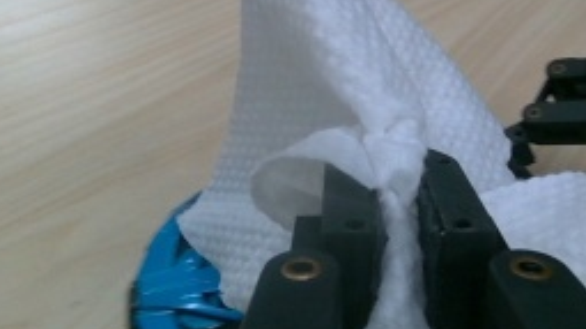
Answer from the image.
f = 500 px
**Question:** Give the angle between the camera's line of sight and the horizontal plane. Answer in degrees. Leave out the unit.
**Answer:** 52

